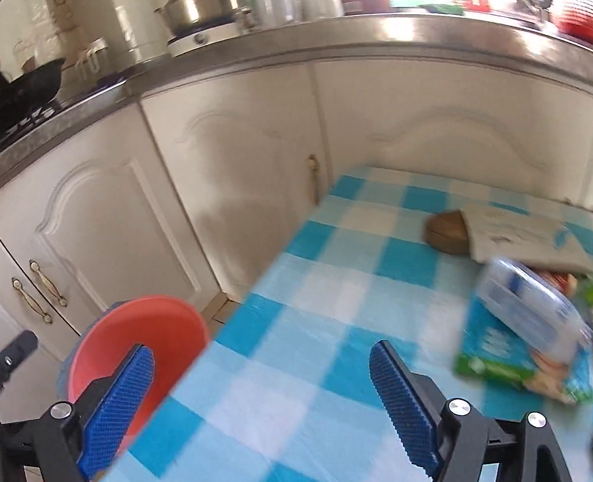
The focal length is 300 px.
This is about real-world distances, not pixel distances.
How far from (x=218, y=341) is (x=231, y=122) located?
405 millimetres

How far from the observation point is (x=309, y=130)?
1.473 ft

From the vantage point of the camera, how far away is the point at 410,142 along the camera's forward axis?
38.5 cm

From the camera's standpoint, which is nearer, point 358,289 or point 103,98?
point 358,289

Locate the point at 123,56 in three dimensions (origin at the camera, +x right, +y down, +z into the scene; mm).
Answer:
(-538, -622, 739)

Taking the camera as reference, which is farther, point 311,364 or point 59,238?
point 59,238

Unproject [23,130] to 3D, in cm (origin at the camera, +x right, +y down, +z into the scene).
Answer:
(-66.8, -30.3, 49.6)

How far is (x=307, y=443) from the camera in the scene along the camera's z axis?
156mm

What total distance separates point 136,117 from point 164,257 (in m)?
0.36

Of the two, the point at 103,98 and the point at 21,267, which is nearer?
the point at 21,267

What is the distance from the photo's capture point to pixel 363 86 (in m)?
0.36

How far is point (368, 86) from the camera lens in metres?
0.36

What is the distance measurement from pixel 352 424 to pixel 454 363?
83mm

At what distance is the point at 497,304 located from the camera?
0.17 metres

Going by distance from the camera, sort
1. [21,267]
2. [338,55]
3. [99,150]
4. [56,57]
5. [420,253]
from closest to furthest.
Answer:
[420,253], [338,55], [21,267], [99,150], [56,57]

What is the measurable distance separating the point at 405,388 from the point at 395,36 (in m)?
0.36

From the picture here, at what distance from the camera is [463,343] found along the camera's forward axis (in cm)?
18.5

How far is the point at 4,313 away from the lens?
366mm

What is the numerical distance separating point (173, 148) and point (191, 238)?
27.3 cm

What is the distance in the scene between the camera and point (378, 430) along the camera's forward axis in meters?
0.15

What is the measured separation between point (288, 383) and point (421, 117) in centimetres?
34.9

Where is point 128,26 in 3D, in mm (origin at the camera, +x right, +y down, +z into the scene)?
(-505, -707, 685)

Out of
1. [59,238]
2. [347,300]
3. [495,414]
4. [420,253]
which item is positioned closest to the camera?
[495,414]
